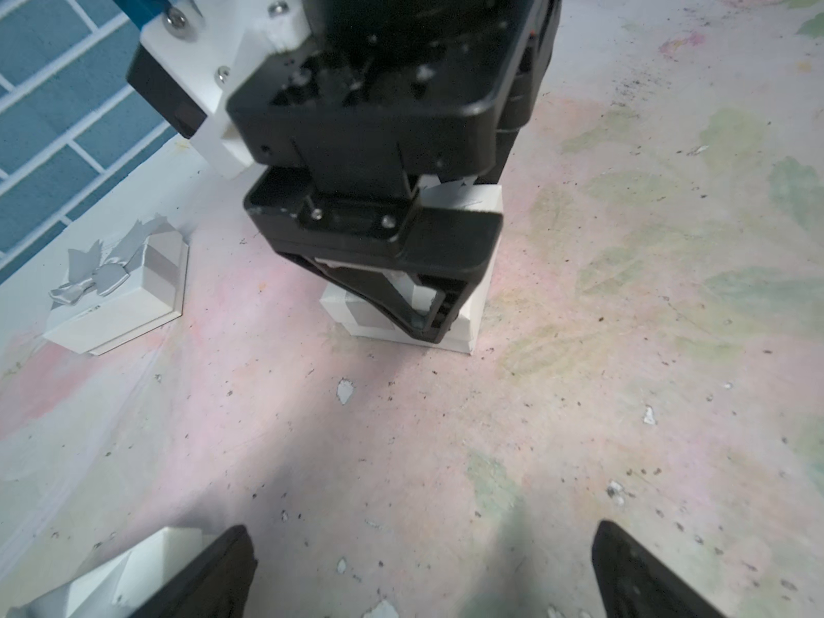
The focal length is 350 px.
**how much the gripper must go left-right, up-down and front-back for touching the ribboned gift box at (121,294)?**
Roughly 0.185 m left, 0.011 m up and 0.139 m forward.

